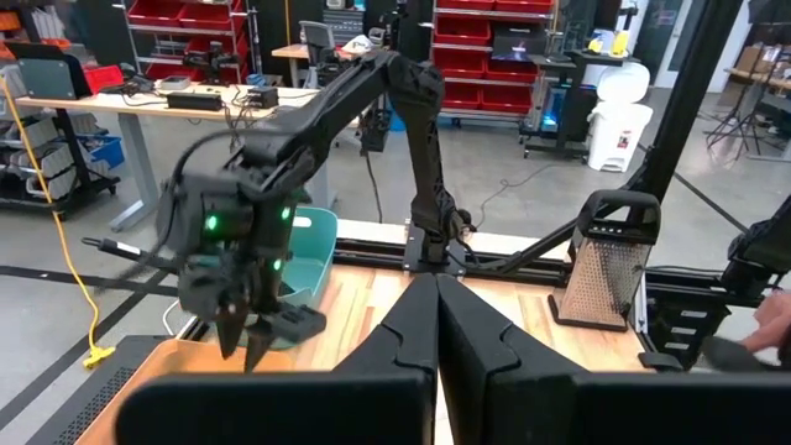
Q: need width of the metal grater @ (x=611, y=246)
[A] 12.1 centimetres [B] 6.3 centimetres
A: A
Q: how far away is the metal grater @ (x=611, y=246) from the camera in this shot
[A] 134.5 centimetres [B] 14.2 centimetres [C] 63.6 centimetres [D] 30.1 centimetres
A: C
